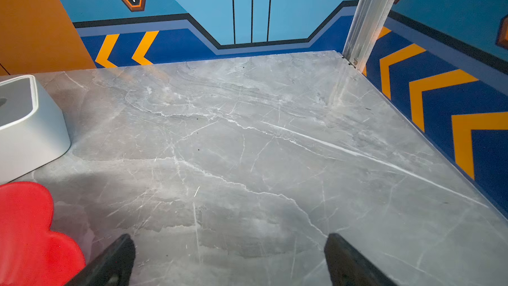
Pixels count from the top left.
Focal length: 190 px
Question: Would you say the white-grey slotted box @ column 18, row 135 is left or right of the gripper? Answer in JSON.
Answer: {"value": "left"}

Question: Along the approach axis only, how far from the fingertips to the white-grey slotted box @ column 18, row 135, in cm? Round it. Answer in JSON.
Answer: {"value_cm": 12}

